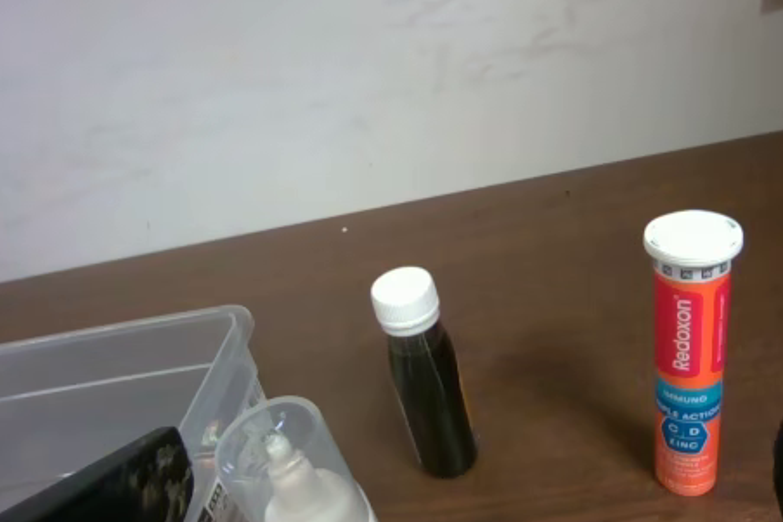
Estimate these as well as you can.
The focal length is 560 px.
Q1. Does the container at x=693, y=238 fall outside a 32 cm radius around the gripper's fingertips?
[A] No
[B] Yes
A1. A

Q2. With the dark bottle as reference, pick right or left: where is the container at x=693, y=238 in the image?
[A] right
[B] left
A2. A

